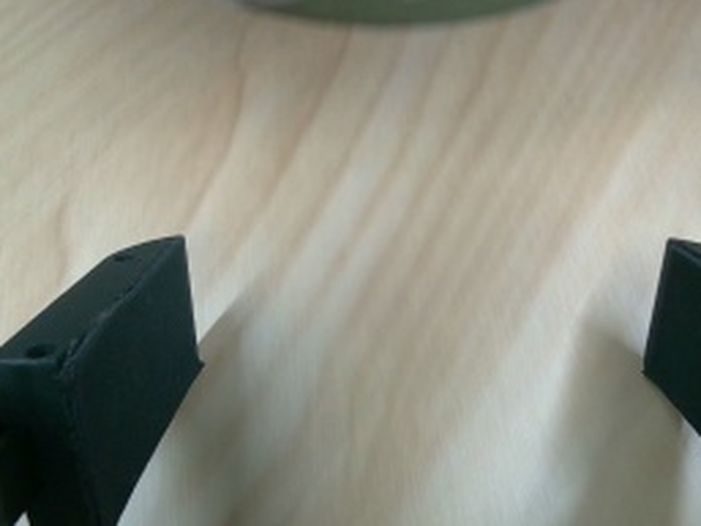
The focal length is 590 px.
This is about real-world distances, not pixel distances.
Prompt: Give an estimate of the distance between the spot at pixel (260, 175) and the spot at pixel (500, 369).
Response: 6.0 centimeters.

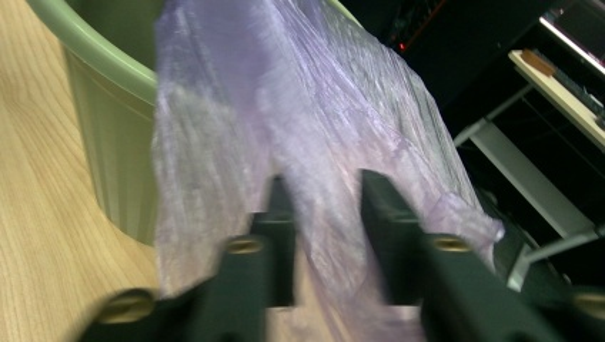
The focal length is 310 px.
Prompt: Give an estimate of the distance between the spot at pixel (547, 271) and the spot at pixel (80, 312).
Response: 223.2 centimeters.

